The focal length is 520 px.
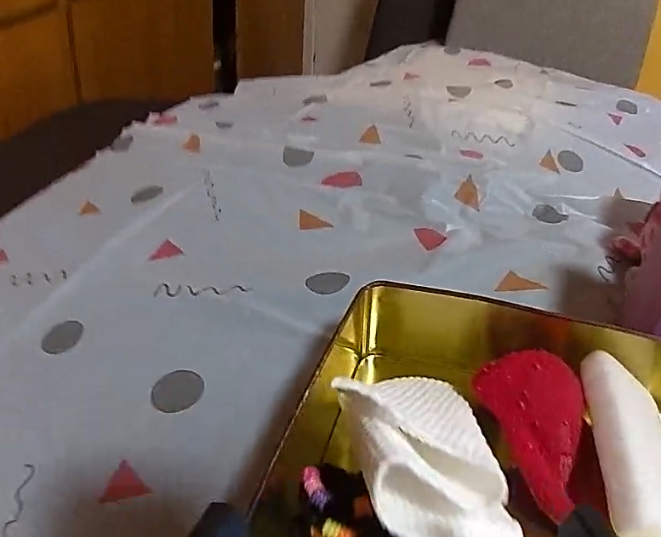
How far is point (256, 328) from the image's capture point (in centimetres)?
31.0

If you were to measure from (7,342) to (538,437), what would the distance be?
0.333 meters

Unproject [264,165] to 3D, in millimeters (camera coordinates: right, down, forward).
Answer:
(-62, -96, 478)

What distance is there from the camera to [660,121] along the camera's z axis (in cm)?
61.1

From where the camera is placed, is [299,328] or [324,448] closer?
[324,448]

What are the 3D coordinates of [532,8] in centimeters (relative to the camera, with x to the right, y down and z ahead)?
(36.0, -51.7, 86.3)

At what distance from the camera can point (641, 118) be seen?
613 mm

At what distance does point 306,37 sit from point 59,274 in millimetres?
1258

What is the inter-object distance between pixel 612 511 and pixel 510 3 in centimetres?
97.3

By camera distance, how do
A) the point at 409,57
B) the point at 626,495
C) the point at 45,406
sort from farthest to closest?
the point at 409,57
the point at 45,406
the point at 626,495

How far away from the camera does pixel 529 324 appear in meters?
0.245

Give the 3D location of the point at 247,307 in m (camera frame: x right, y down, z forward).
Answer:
(-0.052, 0.024, 0.325)

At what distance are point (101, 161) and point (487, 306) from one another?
45.9 centimetres

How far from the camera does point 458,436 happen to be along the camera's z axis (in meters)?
0.184

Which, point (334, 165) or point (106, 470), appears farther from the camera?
point (334, 165)

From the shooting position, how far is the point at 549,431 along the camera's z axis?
8.16 inches

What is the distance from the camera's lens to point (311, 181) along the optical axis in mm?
451

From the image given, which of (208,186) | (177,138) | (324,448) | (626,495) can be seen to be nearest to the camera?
(626,495)

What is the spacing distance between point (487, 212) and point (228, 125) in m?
0.306

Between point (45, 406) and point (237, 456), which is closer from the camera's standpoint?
point (237, 456)

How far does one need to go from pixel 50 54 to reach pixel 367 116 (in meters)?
0.585

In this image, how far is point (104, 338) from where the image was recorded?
0.309 meters

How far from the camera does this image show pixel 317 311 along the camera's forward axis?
1.040 feet
